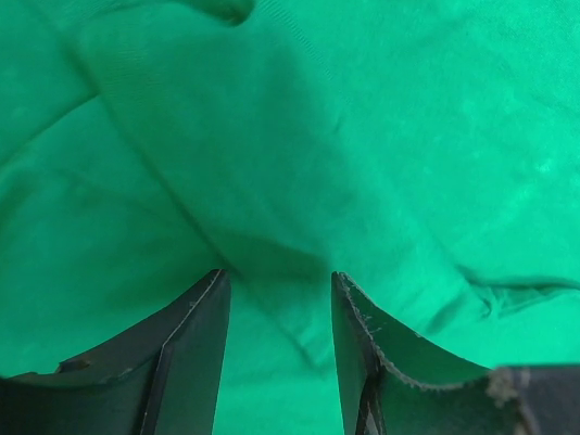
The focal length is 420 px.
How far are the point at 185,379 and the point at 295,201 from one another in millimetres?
81

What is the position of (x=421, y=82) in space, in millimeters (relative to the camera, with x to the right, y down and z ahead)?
(50, -51, 158)

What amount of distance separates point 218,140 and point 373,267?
0.09 meters

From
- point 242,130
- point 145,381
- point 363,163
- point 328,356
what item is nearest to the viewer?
point 145,381

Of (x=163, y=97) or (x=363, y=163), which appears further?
(x=363, y=163)

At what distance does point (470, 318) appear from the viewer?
0.22m

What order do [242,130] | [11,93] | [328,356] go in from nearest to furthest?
[11,93]
[242,130]
[328,356]

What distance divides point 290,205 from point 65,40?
3.34 inches

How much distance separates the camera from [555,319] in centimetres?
26.2

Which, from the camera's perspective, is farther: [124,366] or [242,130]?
[242,130]

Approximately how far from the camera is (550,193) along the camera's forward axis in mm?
213

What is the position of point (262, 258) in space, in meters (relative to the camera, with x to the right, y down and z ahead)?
(-0.010, 0.015, 0.157)

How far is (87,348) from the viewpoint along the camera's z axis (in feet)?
0.47

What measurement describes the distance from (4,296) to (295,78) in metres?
0.11

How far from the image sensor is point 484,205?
197 mm

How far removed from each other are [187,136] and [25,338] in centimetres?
8.2

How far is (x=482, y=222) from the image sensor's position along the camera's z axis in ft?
0.66

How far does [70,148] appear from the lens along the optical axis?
11.9cm

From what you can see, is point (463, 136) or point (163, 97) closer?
point (163, 97)

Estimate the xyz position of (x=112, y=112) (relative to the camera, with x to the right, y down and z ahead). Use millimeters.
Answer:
(-51, -30, 121)

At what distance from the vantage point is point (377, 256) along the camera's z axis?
181mm

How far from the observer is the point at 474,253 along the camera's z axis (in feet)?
0.68
